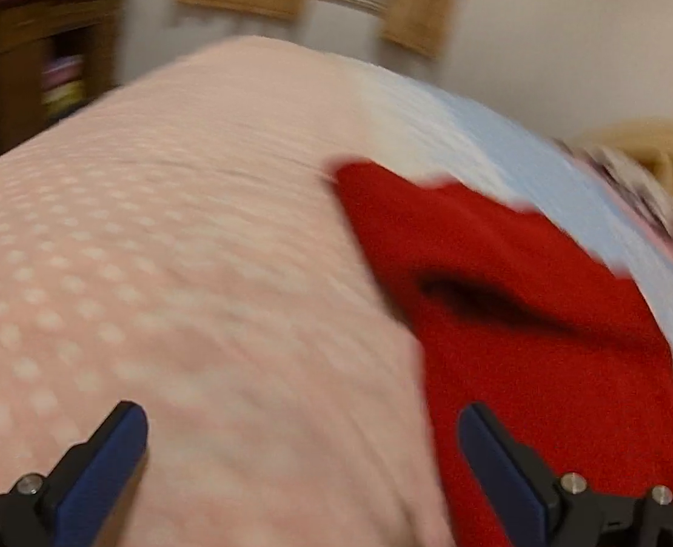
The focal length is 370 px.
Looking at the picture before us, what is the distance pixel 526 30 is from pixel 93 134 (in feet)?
8.30

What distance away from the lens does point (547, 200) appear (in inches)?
22.04

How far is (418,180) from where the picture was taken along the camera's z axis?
0.40 metres

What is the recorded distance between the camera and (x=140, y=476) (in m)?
0.10

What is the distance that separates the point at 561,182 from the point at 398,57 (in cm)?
163.5

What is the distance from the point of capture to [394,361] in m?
0.18

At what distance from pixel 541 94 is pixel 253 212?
259.8 cm

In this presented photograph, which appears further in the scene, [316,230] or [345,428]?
[316,230]

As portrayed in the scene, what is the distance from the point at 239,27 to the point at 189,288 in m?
2.18

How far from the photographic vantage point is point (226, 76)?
53.7cm

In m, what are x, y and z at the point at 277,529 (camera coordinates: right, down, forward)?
(-0.018, 0.085, 0.102)

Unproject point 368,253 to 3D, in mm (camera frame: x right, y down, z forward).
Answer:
(20, -13, 235)

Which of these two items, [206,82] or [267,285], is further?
[206,82]

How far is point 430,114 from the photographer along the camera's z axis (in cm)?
72.4

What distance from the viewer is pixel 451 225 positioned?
0.25 metres

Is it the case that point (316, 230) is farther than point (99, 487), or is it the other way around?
point (316, 230)

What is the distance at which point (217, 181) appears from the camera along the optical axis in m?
0.25

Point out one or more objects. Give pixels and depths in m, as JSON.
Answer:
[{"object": "pink spotted cover", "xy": [99, 310], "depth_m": 0.139}, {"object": "red garment", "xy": [542, 335], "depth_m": 0.237}, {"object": "wooden desk", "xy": [26, 62], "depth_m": 0.876}]
